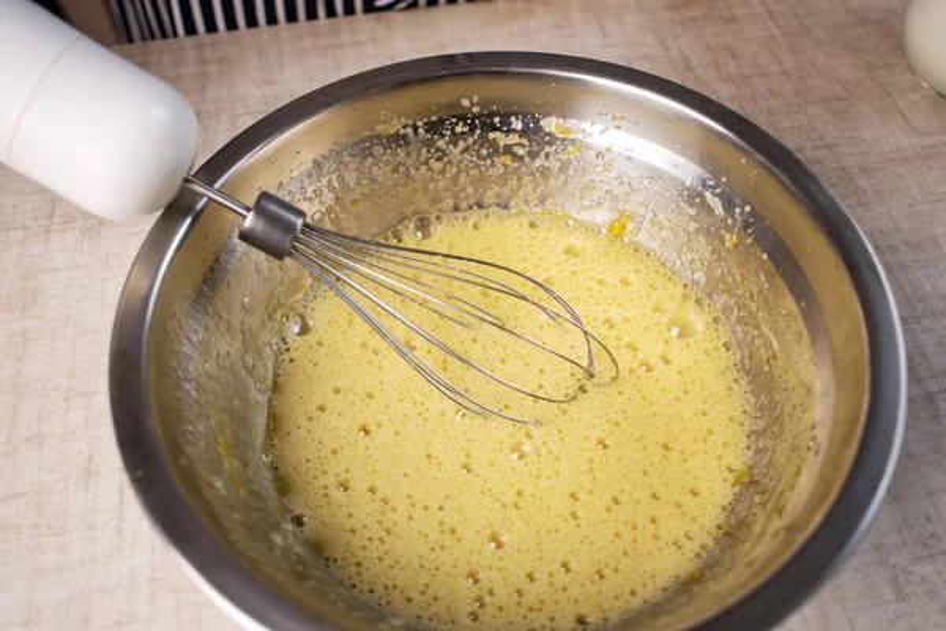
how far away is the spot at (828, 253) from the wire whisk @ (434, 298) About 111 mm.
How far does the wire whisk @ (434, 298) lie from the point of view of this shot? About 382 mm.
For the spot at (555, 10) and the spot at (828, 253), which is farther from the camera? The spot at (555, 10).
